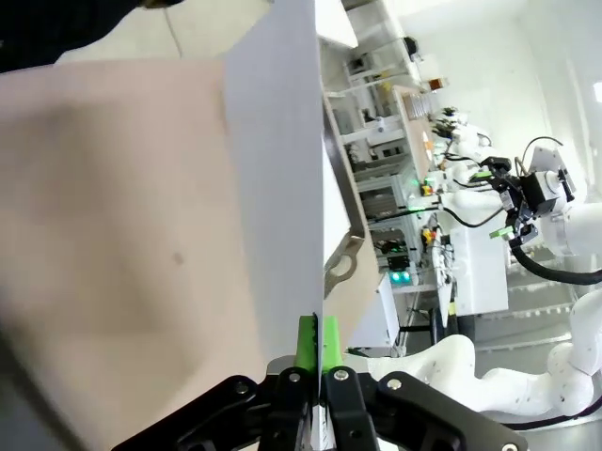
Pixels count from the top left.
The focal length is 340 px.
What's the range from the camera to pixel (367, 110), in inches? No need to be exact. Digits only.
130
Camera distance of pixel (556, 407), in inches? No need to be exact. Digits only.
23
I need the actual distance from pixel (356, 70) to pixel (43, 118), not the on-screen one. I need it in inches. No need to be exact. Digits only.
135
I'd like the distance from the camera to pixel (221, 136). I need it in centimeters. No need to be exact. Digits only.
45
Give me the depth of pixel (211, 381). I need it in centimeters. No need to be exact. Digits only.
37
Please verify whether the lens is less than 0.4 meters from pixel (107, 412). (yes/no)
Yes
